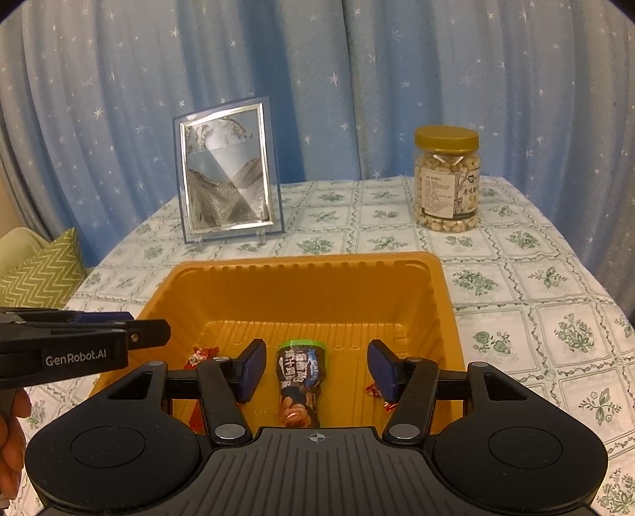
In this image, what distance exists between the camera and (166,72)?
1.776 ft

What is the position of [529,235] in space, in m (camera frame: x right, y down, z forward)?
(0.309, -0.056, 0.347)

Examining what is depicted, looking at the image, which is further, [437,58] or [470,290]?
[437,58]

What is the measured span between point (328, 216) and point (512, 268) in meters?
0.296

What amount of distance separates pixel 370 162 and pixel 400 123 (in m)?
0.124

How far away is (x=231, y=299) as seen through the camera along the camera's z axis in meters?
0.305

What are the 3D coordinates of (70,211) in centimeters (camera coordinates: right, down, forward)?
(-98.8, -25.3, 86.8)

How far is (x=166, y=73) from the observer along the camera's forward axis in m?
0.543

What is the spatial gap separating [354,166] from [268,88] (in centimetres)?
27.7

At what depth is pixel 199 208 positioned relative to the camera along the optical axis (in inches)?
17.41

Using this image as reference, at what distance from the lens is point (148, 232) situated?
554 millimetres

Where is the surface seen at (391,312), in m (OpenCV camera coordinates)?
(0.071, 0.036, 0.274)

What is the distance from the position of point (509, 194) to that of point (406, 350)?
0.431 meters

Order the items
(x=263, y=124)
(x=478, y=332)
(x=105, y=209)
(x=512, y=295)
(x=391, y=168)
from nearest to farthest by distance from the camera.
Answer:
(x=478, y=332), (x=512, y=295), (x=263, y=124), (x=391, y=168), (x=105, y=209)

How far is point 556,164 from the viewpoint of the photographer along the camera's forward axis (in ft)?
1.807

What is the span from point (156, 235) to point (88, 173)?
623 millimetres

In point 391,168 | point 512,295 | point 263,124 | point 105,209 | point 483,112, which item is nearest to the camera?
point 512,295

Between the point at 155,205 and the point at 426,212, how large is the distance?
0.779m

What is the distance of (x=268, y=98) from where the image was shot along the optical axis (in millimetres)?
388

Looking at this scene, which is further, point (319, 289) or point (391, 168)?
point (391, 168)

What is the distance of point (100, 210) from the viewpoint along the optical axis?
87.5 cm

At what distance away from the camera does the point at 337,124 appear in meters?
0.564

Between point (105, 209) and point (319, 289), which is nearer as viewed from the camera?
point (319, 289)
